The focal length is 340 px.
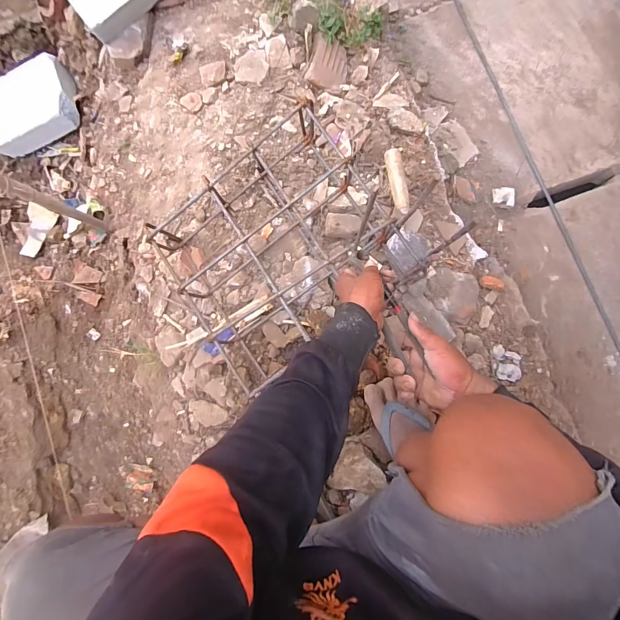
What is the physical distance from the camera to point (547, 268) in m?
0.833

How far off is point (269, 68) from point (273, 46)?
5.5cm

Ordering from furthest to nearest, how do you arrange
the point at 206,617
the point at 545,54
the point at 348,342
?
the point at 545,54 > the point at 348,342 > the point at 206,617

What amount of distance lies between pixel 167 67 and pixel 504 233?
0.922 metres

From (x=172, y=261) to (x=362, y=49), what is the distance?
26.86 inches

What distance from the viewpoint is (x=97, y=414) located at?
100.5cm

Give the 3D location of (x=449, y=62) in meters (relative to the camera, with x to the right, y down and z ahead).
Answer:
(0.376, -0.668, 0.909)

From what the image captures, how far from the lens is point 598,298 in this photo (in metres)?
0.814

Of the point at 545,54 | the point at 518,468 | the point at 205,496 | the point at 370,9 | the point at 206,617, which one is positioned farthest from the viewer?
the point at 545,54

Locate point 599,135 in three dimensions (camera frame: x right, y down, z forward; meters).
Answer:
(0.729, -0.441, 0.847)

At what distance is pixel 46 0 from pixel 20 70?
0.281m

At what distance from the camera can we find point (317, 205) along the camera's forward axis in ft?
2.359

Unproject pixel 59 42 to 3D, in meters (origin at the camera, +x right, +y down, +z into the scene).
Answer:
(-0.754, -0.805, 1.013)

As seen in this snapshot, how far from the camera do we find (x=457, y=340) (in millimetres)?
694

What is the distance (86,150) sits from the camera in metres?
1.037

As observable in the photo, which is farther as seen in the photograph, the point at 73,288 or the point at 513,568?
the point at 73,288

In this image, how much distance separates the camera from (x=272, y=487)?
0.313m

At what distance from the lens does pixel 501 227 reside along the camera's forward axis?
2.818ft

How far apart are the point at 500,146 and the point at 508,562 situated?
0.977 meters

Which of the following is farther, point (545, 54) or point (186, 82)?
point (545, 54)

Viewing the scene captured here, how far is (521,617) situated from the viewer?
0.609ft

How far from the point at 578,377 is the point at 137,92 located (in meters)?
1.285

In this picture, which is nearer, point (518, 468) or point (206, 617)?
point (518, 468)
